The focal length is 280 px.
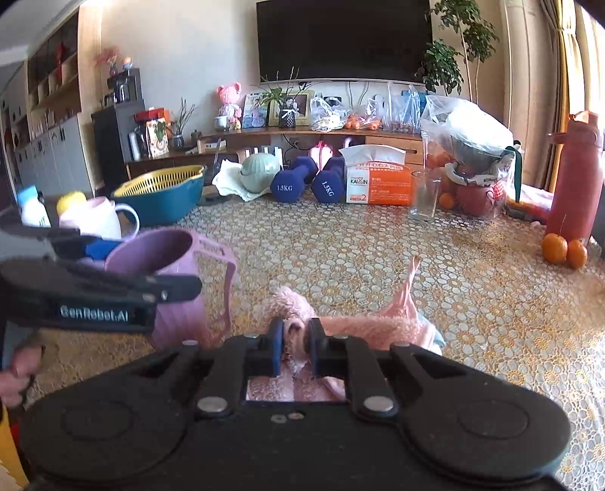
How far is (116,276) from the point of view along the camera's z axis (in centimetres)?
12.7

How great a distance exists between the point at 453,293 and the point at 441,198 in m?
0.286

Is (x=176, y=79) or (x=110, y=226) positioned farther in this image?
(x=176, y=79)

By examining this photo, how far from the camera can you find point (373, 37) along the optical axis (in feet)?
4.475

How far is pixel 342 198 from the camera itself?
1.733 ft

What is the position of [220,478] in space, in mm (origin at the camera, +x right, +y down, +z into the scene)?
(-13, 37, 35)

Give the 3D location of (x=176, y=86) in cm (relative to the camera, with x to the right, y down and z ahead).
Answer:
(-105.0, -148.7, 195.0)

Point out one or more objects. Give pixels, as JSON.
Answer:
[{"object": "pink fluffy cloth", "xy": [363, 327]}]

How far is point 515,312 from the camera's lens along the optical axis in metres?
0.249

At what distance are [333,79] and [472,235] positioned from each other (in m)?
1.700

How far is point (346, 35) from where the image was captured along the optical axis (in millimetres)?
1409

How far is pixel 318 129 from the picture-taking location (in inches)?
62.48

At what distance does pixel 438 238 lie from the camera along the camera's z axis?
0.404m

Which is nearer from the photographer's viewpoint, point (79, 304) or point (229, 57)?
point (79, 304)

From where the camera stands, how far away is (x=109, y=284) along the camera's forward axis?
0.115m

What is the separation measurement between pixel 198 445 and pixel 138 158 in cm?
265.2

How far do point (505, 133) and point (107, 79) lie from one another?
3.139 m

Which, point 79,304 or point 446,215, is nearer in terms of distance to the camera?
point 79,304
